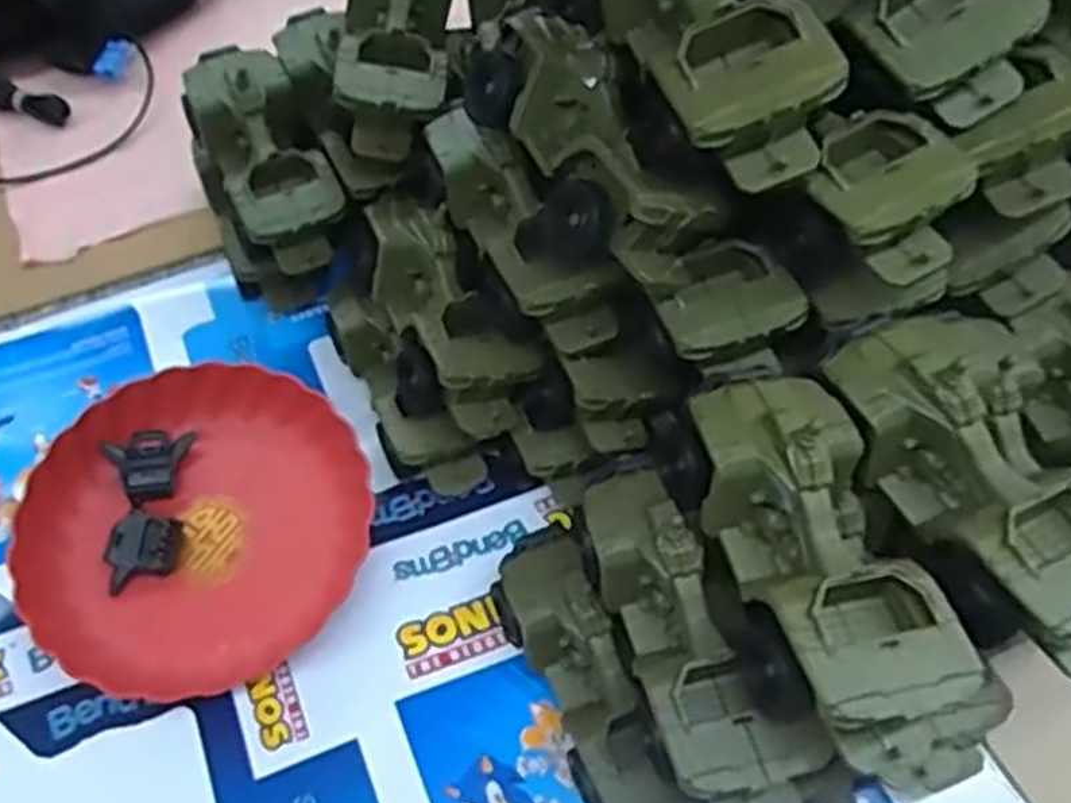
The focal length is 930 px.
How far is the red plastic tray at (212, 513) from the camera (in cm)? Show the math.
Edges: (12, 531), (370, 531)
Real size: about 25.3 cm
Size in pixels = 370 - 12 = 358 px
Distance from the camera = focal length * real size / size in pixels = 930 * 25.3 / 358 = 65.7 cm
